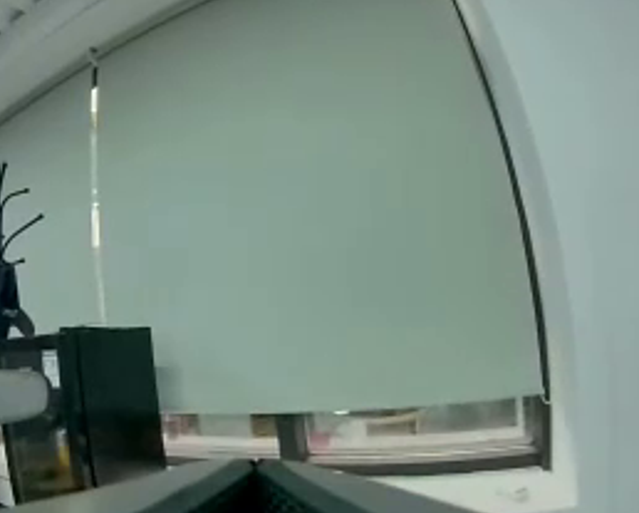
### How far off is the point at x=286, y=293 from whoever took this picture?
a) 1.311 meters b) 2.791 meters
a

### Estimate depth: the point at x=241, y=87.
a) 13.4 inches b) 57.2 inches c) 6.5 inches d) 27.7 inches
b

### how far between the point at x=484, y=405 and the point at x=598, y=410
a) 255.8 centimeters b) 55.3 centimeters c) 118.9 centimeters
b

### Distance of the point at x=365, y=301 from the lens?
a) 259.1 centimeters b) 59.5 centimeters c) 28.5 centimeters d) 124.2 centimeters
d

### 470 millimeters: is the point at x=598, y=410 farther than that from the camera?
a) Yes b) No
a

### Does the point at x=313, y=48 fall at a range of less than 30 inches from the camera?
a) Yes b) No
b

